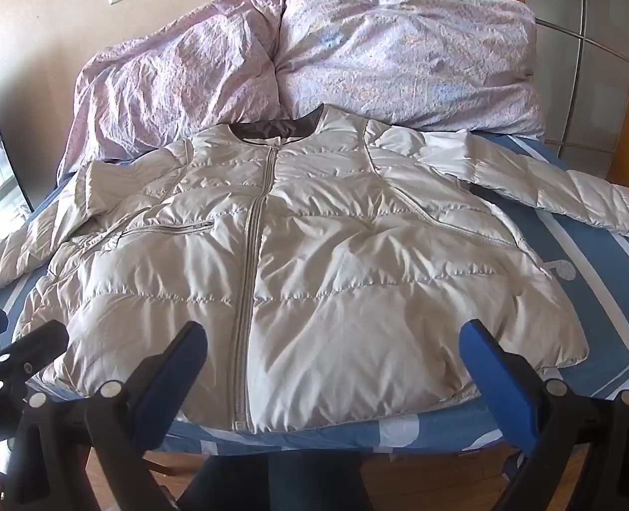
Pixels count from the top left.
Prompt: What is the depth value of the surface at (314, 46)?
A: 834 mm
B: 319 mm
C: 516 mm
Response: C: 516 mm

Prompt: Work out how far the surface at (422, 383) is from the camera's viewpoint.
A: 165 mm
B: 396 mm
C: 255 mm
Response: A: 165 mm

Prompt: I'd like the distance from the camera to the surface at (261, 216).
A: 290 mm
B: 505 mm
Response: A: 290 mm

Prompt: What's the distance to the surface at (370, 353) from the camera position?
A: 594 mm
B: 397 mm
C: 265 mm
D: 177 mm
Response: D: 177 mm

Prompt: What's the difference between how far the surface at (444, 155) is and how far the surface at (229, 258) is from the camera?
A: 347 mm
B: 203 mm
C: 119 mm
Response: C: 119 mm

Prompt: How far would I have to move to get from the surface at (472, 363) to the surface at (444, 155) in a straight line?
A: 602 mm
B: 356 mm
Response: B: 356 mm

